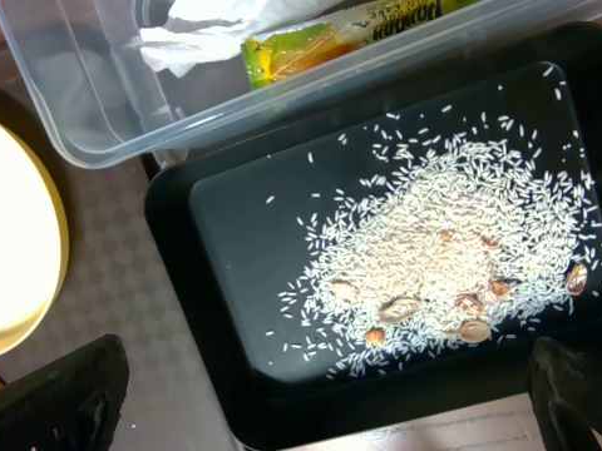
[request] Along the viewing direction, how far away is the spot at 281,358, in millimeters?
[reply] 287 mm.
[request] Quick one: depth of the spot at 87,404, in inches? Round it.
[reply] 3 in.
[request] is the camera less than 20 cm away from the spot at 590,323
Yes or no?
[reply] No.
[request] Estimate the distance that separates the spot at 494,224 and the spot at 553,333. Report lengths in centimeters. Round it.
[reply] 8 cm.
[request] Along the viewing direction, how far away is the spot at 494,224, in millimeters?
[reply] 248 mm.
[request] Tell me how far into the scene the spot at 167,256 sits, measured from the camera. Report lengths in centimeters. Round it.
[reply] 25 cm.
